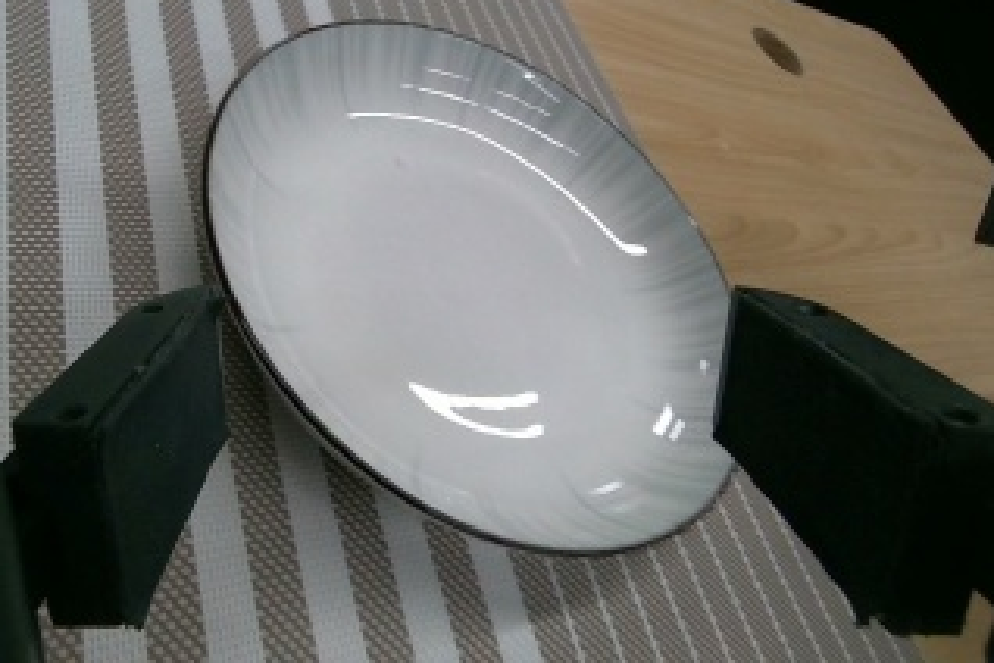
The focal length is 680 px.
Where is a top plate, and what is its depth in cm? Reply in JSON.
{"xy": [470, 273], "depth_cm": 22.6}
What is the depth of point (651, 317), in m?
0.240
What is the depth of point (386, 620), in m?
0.160
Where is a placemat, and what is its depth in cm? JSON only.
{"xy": [54, 29], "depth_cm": 20.5}
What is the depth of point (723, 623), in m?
0.202
